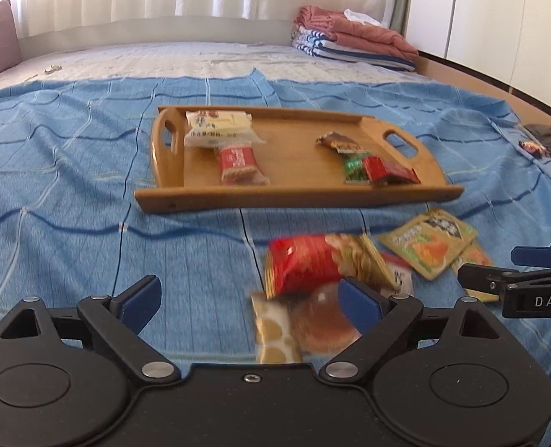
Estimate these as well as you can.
camera to the point at (x=193, y=51) distance pls
In metres, please. No need to be exact. Tell me briefly.
=> I'd say 1.10 metres.
How far does the point at (x=190, y=204) lie from the point of view of this shot (metres)? No need to be exact. Tell me briefly.
=> About 0.26 metres from the camera.
How far away does the point at (x=131, y=62) sit from the point where this was shot (metres)? No need to be exact. Tell me briefly.
=> The camera is 0.87 metres from the point at (x=131, y=62).
What is the distance between the camera and the point at (x=217, y=175) (metres)? No need to be exact. Tell me briefly.
=> 0.32 metres from the camera.
How distant is the point at (x=193, y=51) from the point at (x=286, y=4) (metres)? No need to be exact. Tell me briefly.
=> ~0.68 metres
